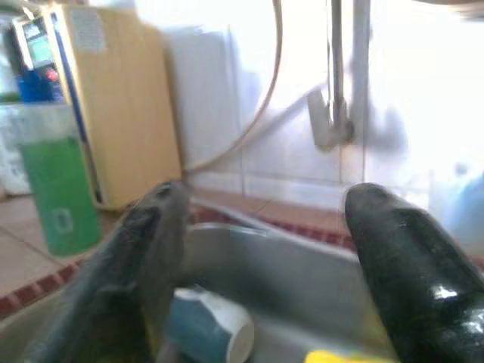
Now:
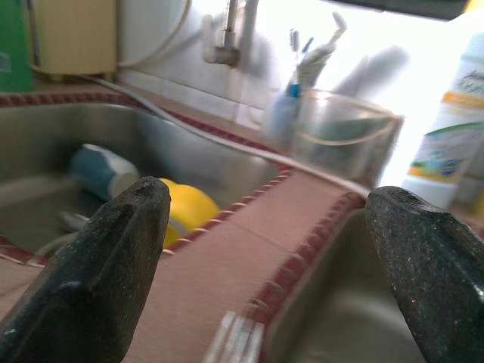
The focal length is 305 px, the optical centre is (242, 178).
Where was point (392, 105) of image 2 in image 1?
out of view
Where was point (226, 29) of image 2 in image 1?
[334, 101]
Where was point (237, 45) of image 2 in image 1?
[349, 117]
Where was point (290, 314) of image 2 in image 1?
out of view
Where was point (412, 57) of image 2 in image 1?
out of view
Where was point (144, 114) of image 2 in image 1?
[237, 231]
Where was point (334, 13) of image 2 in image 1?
out of view
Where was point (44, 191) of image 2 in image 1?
out of view
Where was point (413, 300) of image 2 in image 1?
on the gripper
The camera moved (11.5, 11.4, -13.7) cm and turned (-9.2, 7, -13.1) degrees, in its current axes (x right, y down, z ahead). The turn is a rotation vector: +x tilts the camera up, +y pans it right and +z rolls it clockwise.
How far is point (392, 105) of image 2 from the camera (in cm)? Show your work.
In image 1: out of view, so can't triangulate
Depth ≈ 41.8 cm
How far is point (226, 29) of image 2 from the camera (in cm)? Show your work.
In image 1: (334, 101)
Lens distortion: small
With the camera's turn undone = (334, 101) rotated by (9.2, -7, 13.1) degrees = (319, 70)
Parallax in x = 319 - 226 = 93 px
Pixels from centre = 319 - 242 = 77 px
Depth = (focal length × move right - pixels from centre × move ahead) / parallax = (305 × 11.5 - 77 × (-13.7)) / 93 = (3507.5 - (-1054.9)) / 93 = 4562.4 / 93 = 49.1 cm
